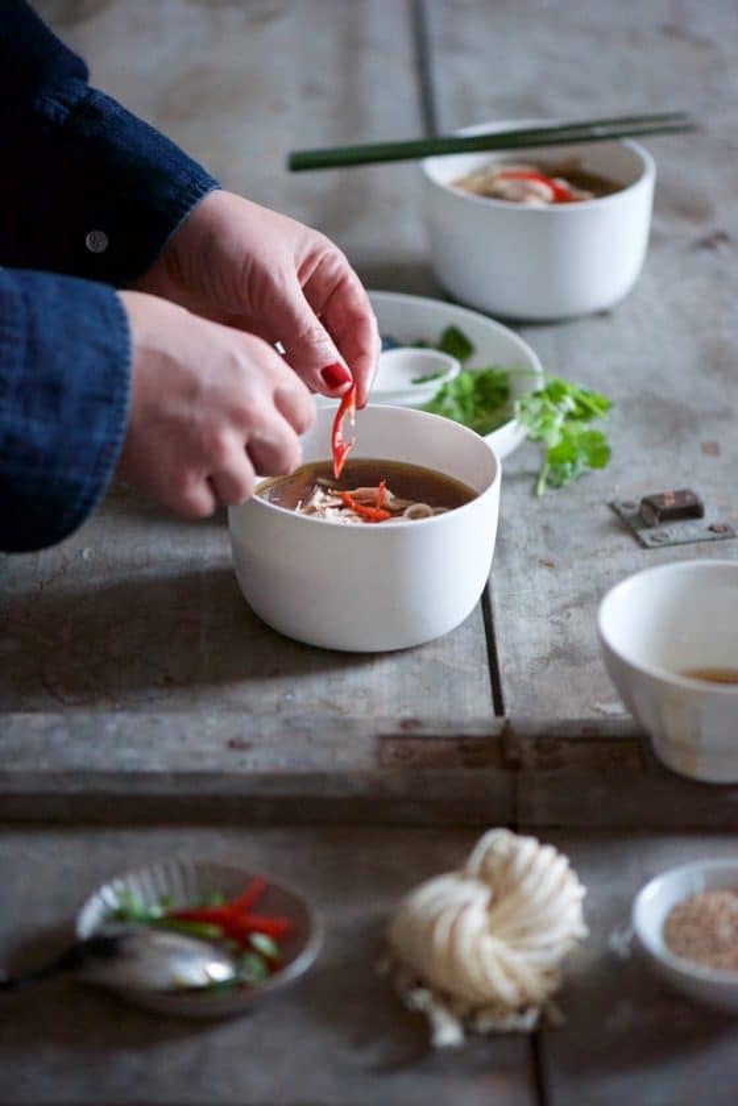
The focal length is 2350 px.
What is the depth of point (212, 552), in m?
1.15
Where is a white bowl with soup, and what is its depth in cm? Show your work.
Pixel: (374, 556)
Edges: (253, 608), (498, 461)
Size in pixels = √((498 − 253)² + (608 − 461)²) = 286 px
True size ≈ 12.8 cm
Depth = focal length × true size ÷ size in pixels = 2350 × 12.8 ÷ 286 = 105.2 cm
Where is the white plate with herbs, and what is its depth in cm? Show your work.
Pixel: (471, 356)
Edges: (370, 292), (525, 431)
Size in pixels = √((525 − 370)² + (431 − 292)²) = 208 px
True size ≈ 11.7 cm
Depth = focal length × true size ÷ size in pixels = 2350 × 11.7 ÷ 208 = 132.2 cm
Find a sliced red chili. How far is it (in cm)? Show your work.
Pixel: (339, 431)
Edges: (335, 477), (352, 385)
Size in pixels = √((352 − 335)² + (477 − 385)²) = 94 px
True size ≈ 4.4 cm
Depth = focal length × true size ÷ size in pixels = 2350 × 4.4 ÷ 94 = 110.0 cm
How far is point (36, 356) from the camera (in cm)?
94.6
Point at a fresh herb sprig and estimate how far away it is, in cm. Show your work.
Pixel: (531, 410)
Edges: (418, 344), (609, 457)
Size in pixels = √((609 − 418)² + (457 − 344)²) = 222 px
True size ≈ 11.7 cm
Depth = focal length × true size ÷ size in pixels = 2350 × 11.7 ÷ 222 = 123.9 cm
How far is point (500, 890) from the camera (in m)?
0.91
